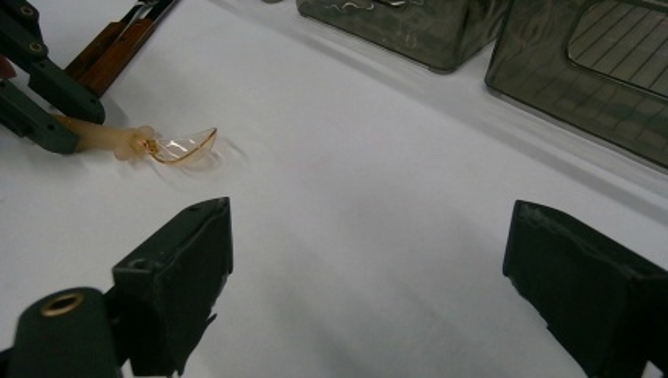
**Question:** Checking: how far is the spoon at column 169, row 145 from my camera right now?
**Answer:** 19.5cm.

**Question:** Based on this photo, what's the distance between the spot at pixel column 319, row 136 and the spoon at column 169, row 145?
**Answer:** 8.6cm.

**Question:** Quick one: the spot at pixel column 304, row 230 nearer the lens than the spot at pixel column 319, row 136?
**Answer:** Yes.

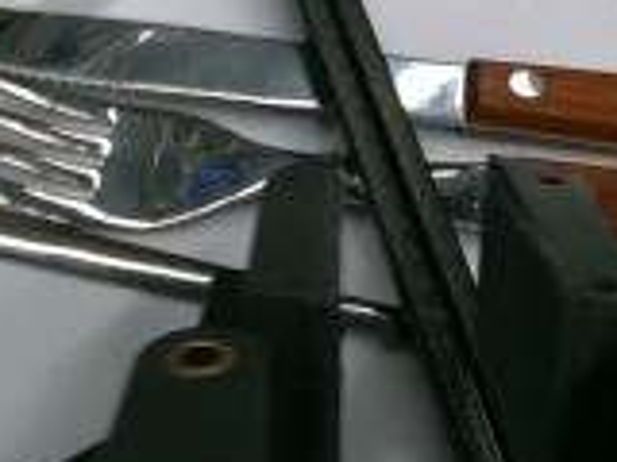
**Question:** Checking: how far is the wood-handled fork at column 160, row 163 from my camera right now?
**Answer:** 13.8cm.

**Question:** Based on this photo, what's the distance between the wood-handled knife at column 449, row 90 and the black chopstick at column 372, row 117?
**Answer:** 1.6cm.

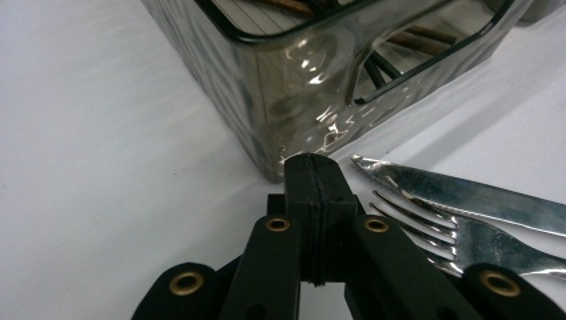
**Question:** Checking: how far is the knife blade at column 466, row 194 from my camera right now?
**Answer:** 12.0cm.

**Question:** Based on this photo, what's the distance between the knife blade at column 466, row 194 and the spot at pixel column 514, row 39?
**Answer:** 11.6cm.

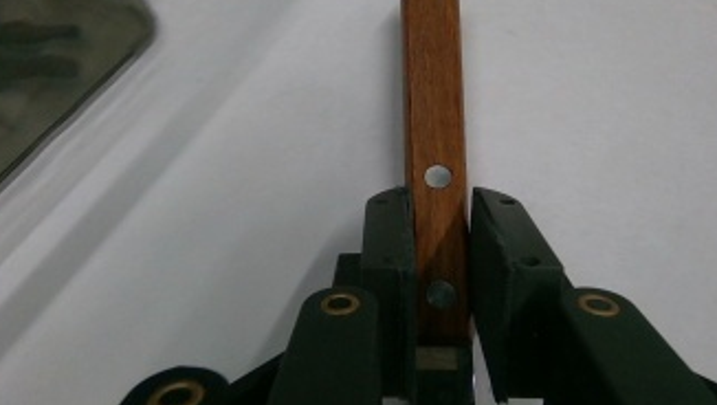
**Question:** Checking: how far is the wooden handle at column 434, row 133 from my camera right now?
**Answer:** 9.9cm.

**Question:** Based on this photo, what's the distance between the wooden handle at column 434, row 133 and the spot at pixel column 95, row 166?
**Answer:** 8.9cm.

